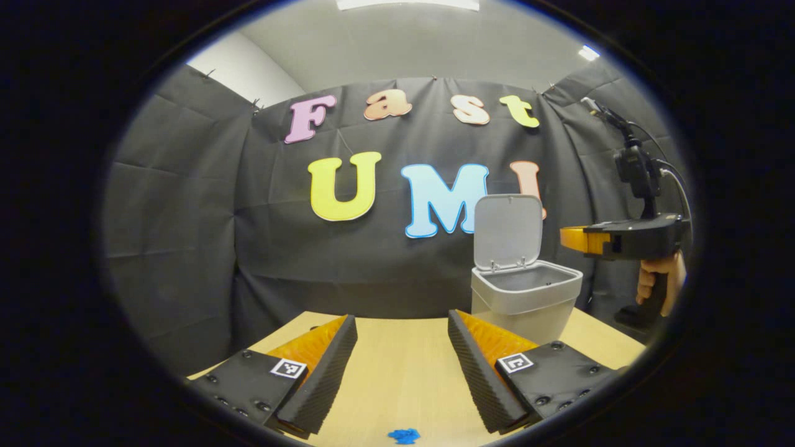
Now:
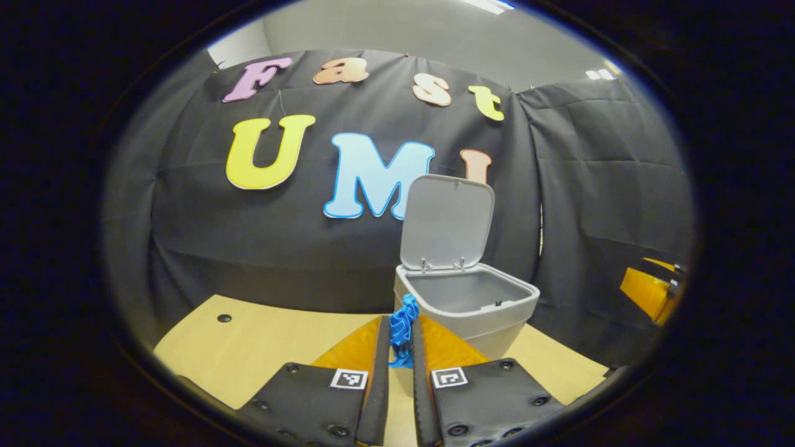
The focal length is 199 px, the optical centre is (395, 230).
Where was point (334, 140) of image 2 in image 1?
[403, 172]
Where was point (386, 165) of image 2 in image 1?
[450, 188]
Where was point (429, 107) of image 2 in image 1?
[473, 128]
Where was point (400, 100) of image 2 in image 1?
[447, 127]
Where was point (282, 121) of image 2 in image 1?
[352, 160]
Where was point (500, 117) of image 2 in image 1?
[536, 122]
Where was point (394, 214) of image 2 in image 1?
[463, 229]
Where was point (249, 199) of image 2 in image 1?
[336, 228]
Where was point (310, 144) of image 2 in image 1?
[381, 177]
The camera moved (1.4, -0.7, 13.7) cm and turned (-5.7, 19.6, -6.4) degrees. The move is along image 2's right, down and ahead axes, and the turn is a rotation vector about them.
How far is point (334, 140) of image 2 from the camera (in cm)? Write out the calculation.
Match in image 1: (403, 172)
Lens distortion: too large to triangulate
Depth ~ 64.1 cm
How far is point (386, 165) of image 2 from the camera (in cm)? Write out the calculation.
Match in image 1: (450, 188)
Lens distortion: too large to triangulate
Depth ~ 72.0 cm
